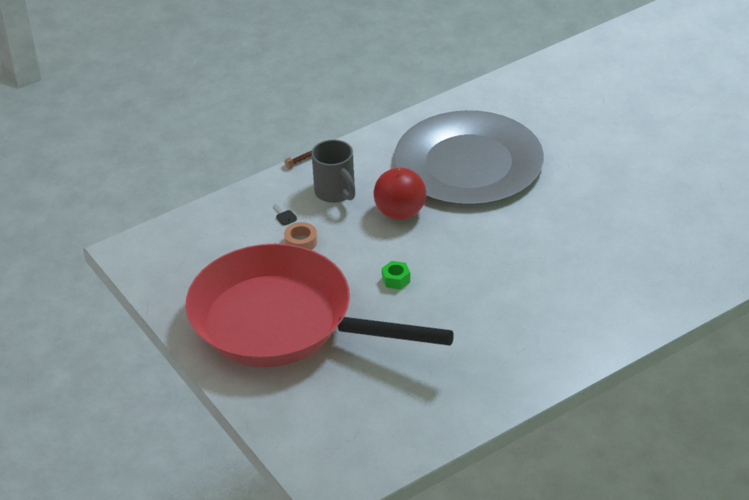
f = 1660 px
Say the depth of the plate @ (470,155).
Options: 1.04 meters | 1.68 meters | 0.64 meters | 2.71 meters
2.71 meters
Find the distance between the plate @ (470,155) and the mug @ (333,171).
Options: 1.07 meters | 0.52 meters | 0.25 meters
0.25 meters
Looking at this photo, what's the depth of the key @ (285,216)?
Options: 2.61 meters | 3.99 meters
2.61 meters
